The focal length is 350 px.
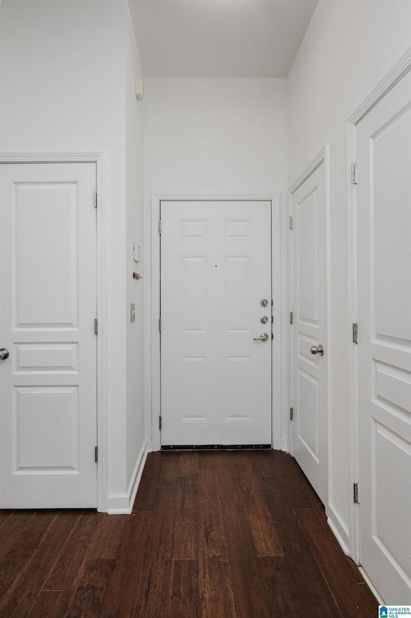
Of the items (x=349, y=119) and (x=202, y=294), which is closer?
(x=349, y=119)

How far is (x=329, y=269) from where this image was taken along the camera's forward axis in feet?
6.27

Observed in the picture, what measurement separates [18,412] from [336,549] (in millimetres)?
1827

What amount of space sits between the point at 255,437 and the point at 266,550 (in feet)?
3.84

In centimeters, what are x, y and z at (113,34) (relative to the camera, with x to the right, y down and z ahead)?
(-53, -157, 201)

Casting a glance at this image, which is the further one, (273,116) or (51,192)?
(273,116)

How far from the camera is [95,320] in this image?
6.67 feet

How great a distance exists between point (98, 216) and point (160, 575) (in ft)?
5.94

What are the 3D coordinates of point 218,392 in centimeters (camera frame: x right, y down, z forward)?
(11, 67, 282)

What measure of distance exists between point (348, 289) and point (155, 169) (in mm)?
1862

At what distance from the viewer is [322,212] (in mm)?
2020

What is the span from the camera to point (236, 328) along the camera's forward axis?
2.84m

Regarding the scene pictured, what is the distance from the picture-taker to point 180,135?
2.77 metres

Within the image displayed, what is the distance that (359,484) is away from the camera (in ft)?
5.16

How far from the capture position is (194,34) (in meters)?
2.32

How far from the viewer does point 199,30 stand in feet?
7.51

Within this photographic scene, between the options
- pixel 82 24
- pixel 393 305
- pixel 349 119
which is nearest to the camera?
pixel 393 305

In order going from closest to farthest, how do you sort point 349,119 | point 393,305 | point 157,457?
point 393,305, point 349,119, point 157,457

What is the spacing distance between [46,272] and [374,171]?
1.76 meters

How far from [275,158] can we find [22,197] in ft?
6.16

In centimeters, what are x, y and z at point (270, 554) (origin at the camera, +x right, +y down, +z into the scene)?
(30, 114, 163)

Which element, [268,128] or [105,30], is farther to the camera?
[268,128]

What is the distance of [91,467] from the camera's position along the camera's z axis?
6.66 ft
